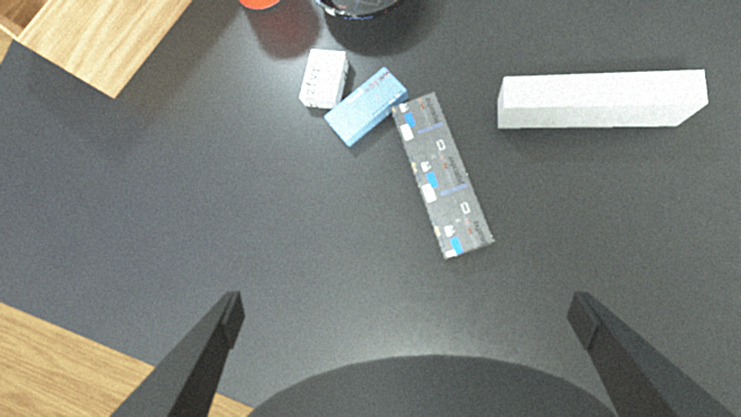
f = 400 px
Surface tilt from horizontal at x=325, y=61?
0 degrees
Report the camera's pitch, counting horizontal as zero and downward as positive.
74 degrees
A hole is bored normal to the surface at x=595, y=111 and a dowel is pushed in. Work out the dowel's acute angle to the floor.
0 degrees
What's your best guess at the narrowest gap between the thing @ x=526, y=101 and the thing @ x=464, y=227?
1.9 in
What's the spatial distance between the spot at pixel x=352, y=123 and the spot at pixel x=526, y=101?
6.7 in
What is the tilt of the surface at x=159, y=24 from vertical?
0 degrees
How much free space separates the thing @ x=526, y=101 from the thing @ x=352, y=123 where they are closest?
3.7 in
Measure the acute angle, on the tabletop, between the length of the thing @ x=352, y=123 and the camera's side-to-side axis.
38 degrees
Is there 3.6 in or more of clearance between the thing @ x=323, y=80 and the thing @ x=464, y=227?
no
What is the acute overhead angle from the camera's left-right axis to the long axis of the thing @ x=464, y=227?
72 degrees
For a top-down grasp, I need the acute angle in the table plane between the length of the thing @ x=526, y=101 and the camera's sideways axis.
4 degrees
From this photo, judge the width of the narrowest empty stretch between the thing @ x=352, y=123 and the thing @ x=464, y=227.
0.2 in
